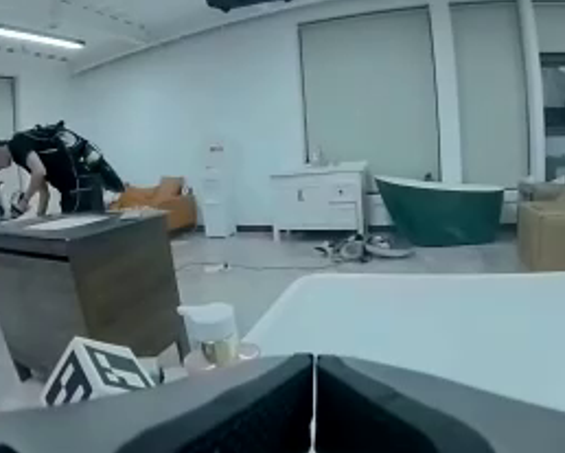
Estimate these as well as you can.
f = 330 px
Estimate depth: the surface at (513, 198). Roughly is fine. 3.0 metres.
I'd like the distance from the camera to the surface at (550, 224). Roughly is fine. 1.8 metres.
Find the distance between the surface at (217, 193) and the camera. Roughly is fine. 3.9 metres.
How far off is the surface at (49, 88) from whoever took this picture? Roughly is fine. 4.4 metres.
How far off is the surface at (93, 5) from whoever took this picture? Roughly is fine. 3.0 metres.
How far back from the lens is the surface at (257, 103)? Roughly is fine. 3.8 metres.
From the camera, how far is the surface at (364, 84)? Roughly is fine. 3.4 metres.
